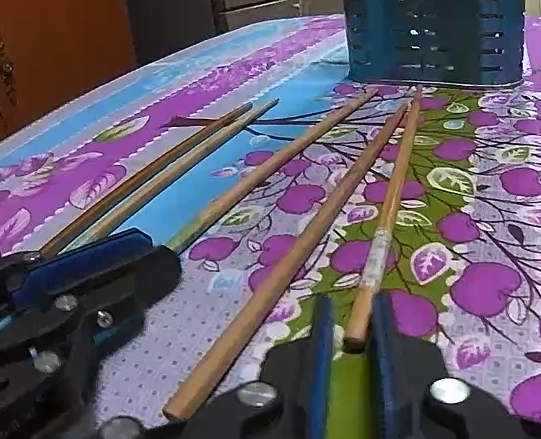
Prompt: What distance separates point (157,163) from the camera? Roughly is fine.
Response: 26 cm

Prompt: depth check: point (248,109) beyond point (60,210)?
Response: Yes

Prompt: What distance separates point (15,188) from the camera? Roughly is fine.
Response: 29 cm

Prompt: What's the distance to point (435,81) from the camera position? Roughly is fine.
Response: 31 cm

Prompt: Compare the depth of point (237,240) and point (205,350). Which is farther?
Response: Point (237,240)

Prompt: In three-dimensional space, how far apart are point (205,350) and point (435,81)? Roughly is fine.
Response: 27 cm

